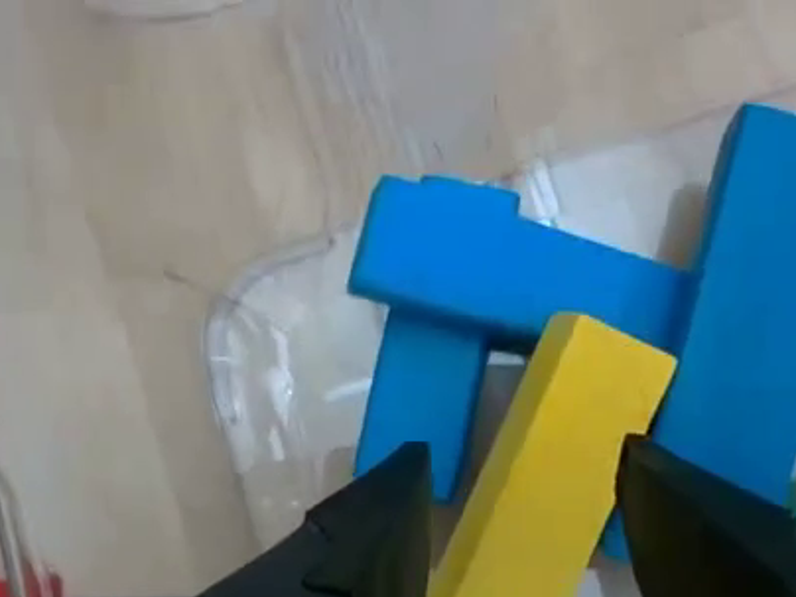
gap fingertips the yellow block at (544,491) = 2.5 cm
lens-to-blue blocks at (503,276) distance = 13.8 cm
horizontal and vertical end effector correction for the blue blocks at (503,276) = left 0.2 cm, up 2.3 cm
